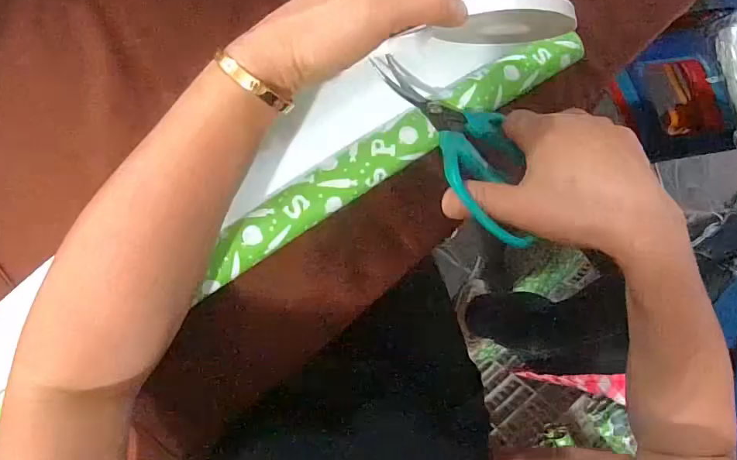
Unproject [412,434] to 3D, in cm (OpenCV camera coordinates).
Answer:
(4.1, 17.4, 38.2)

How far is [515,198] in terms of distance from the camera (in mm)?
257

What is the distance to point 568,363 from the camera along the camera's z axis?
1222mm

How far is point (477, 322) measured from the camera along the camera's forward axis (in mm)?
1168

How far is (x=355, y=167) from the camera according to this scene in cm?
29.6

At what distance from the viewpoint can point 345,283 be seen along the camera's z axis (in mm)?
330

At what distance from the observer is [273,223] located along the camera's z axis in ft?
0.943

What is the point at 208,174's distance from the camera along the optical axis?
0.699 ft

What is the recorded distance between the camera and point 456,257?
1.162 m

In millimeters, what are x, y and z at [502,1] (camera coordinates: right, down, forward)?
(65, -108, 200)

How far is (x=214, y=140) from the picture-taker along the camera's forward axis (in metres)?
0.207
